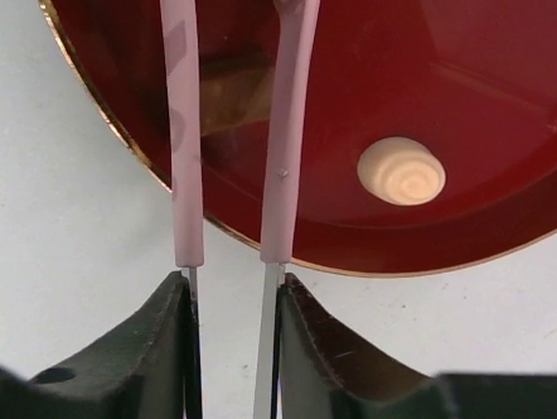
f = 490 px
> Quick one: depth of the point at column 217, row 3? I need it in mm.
159 mm
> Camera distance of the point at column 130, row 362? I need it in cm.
7.8 cm
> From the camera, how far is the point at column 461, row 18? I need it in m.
0.193 m
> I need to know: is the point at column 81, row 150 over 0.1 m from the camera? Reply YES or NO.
YES
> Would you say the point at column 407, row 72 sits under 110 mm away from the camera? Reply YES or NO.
NO
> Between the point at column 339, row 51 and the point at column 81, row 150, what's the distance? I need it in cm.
9.9 cm
